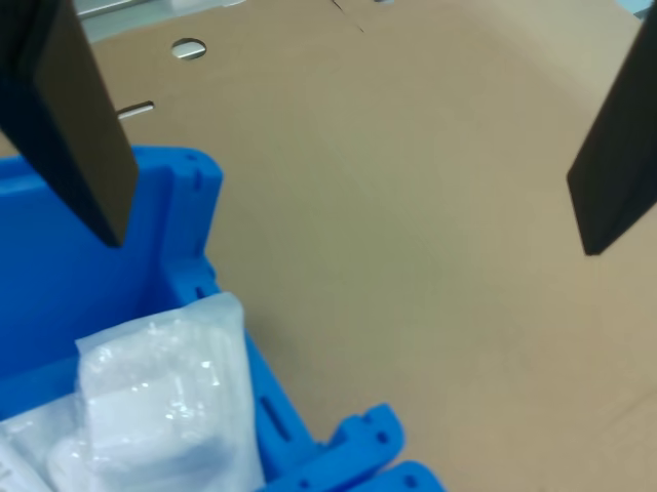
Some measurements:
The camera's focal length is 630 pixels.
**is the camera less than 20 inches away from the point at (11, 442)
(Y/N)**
Y

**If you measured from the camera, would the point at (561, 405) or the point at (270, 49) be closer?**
the point at (561, 405)

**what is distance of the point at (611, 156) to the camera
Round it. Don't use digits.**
four inches

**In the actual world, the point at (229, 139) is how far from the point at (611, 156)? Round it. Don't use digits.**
thirteen inches

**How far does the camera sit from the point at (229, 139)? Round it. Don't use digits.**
sixteen inches

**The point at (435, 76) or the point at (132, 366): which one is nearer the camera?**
the point at (132, 366)

